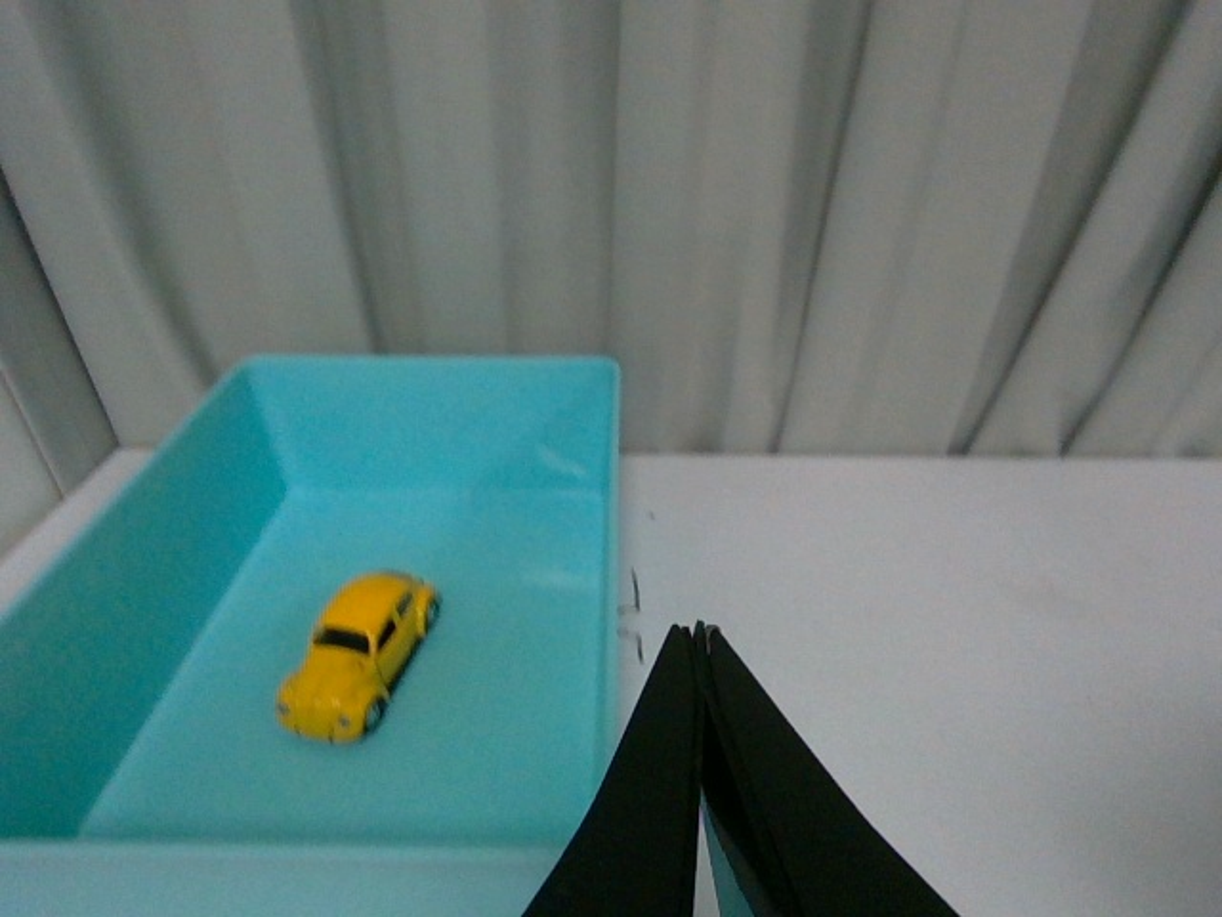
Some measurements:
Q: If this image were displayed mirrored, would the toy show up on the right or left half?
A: right
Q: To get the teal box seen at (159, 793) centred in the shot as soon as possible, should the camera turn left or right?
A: left
